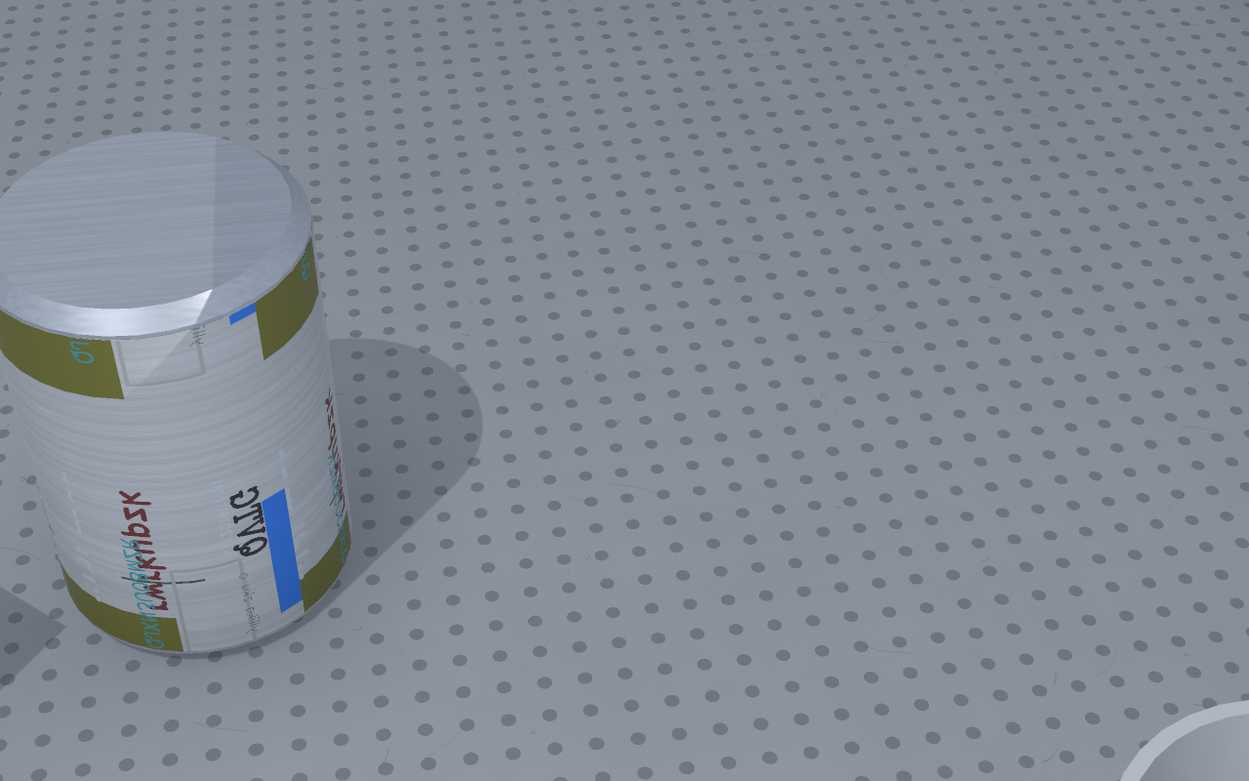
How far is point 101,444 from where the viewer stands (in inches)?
15.38

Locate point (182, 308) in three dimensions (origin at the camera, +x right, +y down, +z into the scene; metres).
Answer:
(-0.092, -0.017, 0.372)

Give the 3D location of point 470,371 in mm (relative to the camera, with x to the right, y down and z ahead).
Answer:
(-45, -6, 523)

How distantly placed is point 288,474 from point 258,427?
0.80 inches

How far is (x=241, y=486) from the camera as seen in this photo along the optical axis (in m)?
0.407

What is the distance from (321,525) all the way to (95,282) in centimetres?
9.1

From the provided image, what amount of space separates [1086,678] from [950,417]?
0.097 m

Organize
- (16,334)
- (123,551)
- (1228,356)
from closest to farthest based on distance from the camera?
(16,334) → (123,551) → (1228,356)

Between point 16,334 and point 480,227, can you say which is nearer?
point 16,334

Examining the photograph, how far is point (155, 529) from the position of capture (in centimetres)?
40.8

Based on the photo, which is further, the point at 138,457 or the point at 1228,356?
the point at 1228,356

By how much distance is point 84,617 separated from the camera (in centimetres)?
45.1

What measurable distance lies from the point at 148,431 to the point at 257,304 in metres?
0.038

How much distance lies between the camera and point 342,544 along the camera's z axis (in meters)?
0.454

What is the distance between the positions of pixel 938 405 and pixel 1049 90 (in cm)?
18.0

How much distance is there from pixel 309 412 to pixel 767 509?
0.134 metres

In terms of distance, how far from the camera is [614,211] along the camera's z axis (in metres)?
0.583

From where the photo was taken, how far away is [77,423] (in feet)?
1.273

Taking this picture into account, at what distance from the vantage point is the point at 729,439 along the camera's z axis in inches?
19.78

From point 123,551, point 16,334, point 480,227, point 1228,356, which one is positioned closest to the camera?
point 16,334

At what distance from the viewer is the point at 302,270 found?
0.393 metres

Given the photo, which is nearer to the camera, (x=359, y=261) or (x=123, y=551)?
(x=123, y=551)

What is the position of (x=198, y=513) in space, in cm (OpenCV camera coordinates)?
(-9.7, 2.8, 40.6)
